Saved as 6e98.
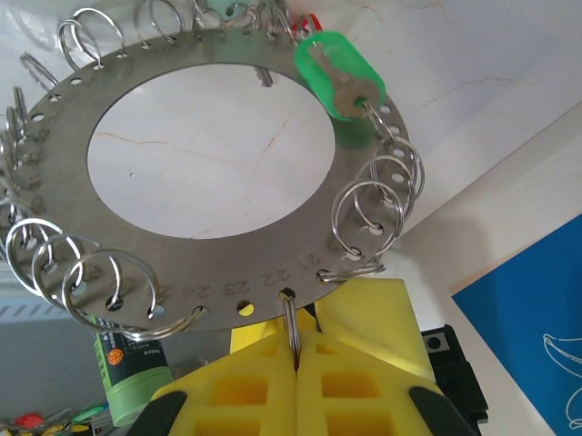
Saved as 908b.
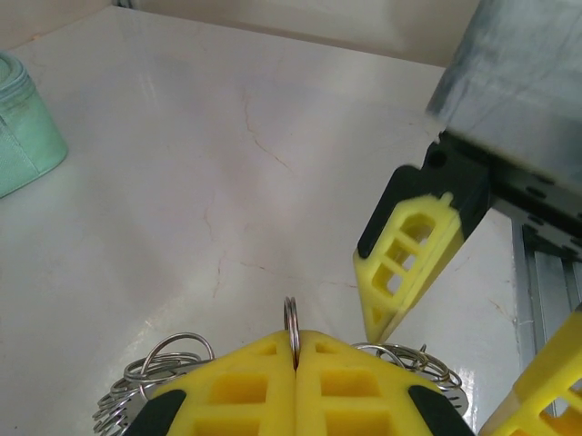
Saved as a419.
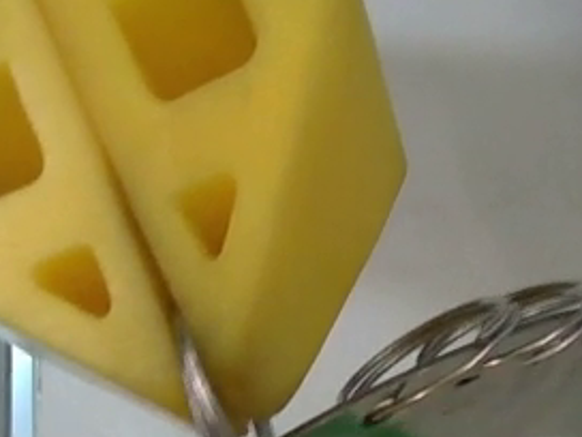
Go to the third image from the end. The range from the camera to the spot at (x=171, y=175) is 9.8 in.
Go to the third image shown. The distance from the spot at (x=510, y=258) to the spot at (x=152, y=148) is 10.5 in.
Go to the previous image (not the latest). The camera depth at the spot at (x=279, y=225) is 12.5 in.
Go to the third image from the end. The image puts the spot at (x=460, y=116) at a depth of 15.1 in.
